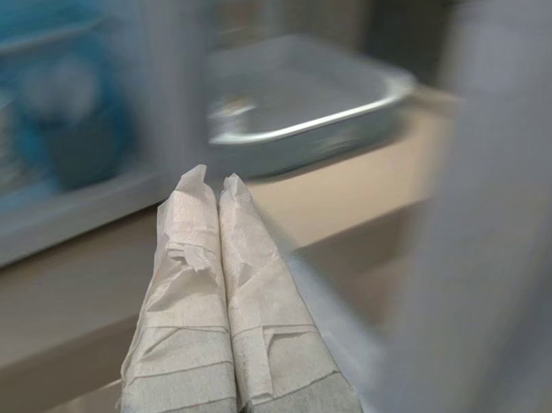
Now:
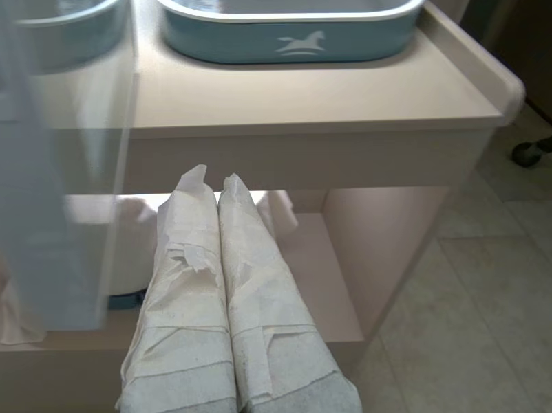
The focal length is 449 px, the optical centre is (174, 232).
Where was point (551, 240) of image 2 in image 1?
hidden
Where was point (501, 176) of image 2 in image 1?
hidden
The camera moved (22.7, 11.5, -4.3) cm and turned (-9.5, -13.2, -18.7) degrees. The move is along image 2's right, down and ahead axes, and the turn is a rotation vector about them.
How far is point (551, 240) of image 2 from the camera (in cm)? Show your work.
Same point in image 1: hidden, so can't triangulate
Depth ~ 148.3 cm
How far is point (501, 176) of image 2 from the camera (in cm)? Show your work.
Same point in image 1: hidden, so can't triangulate
Depth ~ 168.0 cm
